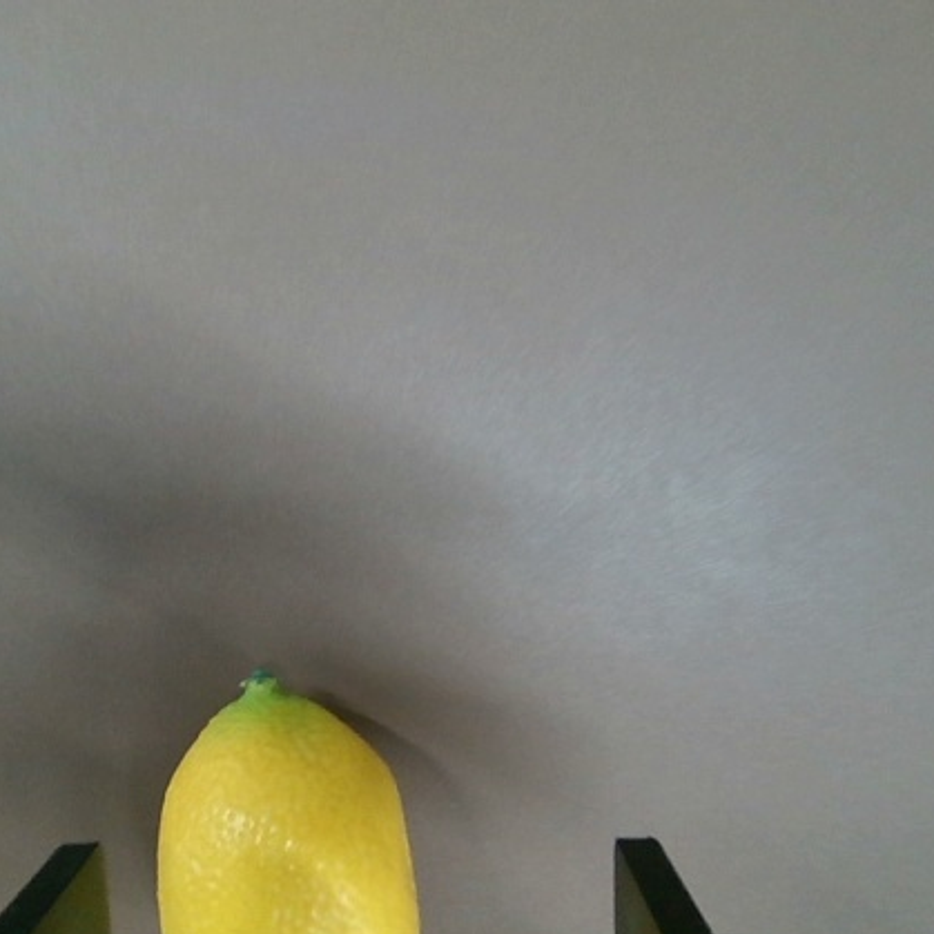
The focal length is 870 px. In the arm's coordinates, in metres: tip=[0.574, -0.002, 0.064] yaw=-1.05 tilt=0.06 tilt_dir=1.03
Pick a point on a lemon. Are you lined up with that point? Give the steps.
Lemon: pixel (286, 881)
Spot straight below the gripper: (377, 783)
Offset right in the picture ≈ -0.018 m
Offset up in the picture ≈ -0.014 m
Picture right, in the arm's axes = (cos(yaw), sin(yaw)) = (cos(-1.05), sin(-1.05)) = (0.498, -0.867)
Picture up, in the arm's axes = (-sin(yaw), cos(yaw)) = (0.867, 0.498)
Move = offset right × picture right + offset up × picture up = -0.018 × (0.498, -0.867) + (-0.014) × (0.867, 0.498) = (-0.021, 0.009) m
New position = tip + move = (0.574, -0.002) + (-0.021, 0.009) = (0.553, 0.007) m
Distance to move = √((-0.021)² + 0.009²) = 0.023 m
Lined up (within 0.02 m)? 0.023 ≥ 0.02, so no
